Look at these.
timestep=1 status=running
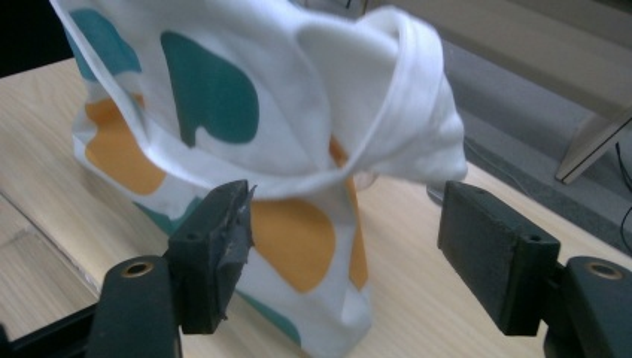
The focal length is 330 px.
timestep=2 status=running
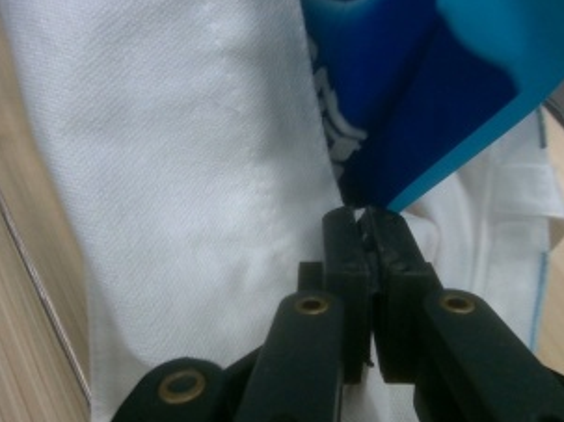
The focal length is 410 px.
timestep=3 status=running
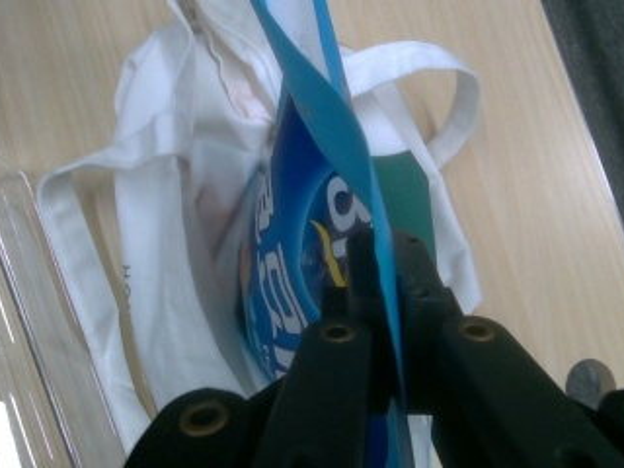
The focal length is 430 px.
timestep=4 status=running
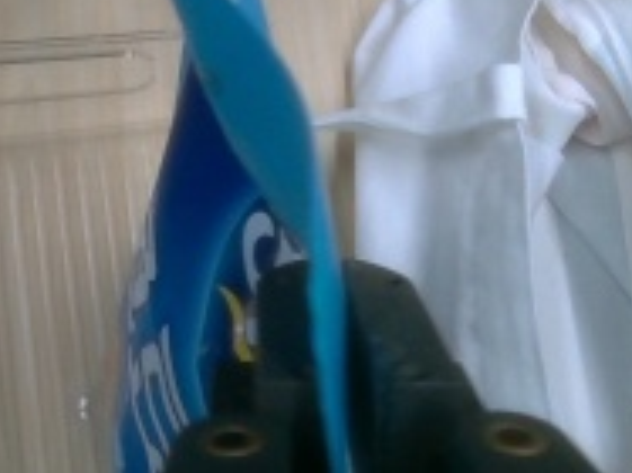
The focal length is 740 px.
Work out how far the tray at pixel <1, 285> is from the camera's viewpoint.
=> Around 0.312 m.
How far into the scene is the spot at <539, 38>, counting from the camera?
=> Around 0.353 m.
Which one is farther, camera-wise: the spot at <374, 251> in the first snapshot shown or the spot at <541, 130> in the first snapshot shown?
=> The spot at <541, 130> in the first snapshot shown.
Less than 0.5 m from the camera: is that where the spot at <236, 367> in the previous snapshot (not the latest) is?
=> Yep.
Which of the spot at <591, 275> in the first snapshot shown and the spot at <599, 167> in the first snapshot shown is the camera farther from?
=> The spot at <599, 167> in the first snapshot shown.
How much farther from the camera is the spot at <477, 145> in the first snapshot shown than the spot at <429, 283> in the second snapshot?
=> 1.251 m.
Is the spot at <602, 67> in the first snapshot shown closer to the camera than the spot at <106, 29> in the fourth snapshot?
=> Nope.
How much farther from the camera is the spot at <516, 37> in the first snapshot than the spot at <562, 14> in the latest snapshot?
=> 0.830 m.
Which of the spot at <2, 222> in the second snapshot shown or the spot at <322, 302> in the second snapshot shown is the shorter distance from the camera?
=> The spot at <322, 302> in the second snapshot shown.
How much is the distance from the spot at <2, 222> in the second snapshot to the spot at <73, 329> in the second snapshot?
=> Around 0.083 m.
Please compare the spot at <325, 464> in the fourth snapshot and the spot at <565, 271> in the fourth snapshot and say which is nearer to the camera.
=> The spot at <325, 464> in the fourth snapshot.
